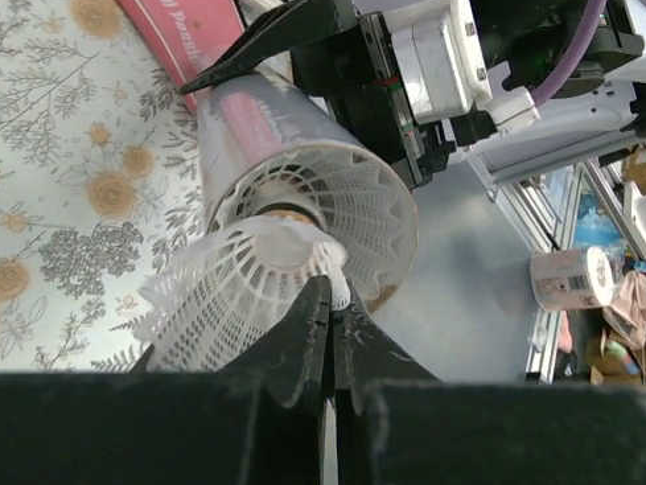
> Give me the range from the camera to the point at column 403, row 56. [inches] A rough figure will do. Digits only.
8
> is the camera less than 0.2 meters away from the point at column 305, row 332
Yes.
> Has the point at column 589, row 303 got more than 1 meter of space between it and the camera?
No.
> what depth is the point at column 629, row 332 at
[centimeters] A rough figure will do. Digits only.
297
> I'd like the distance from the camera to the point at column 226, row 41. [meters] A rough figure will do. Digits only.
0.55
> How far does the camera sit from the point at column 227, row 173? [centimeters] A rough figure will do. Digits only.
16
